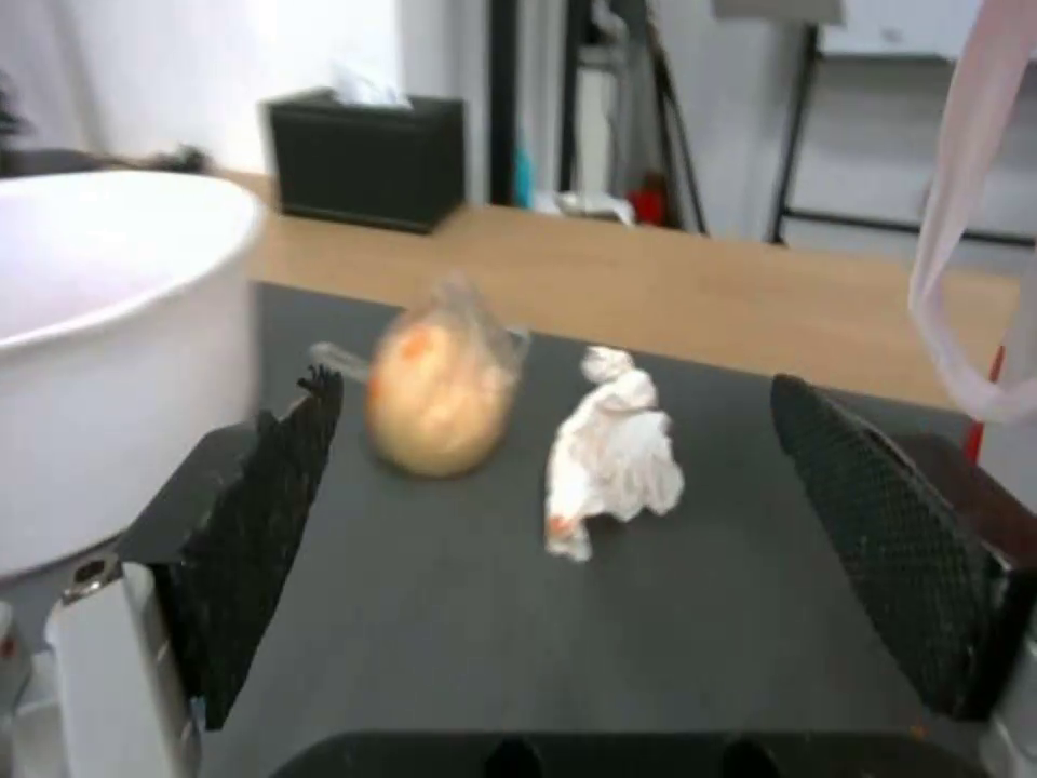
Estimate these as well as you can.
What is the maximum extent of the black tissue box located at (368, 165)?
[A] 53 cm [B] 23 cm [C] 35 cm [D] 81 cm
B
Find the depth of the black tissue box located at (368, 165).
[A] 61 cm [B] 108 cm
A
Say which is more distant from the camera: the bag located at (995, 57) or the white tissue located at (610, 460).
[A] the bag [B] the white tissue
B
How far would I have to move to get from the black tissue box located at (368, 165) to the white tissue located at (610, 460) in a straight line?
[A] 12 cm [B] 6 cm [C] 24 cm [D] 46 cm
D
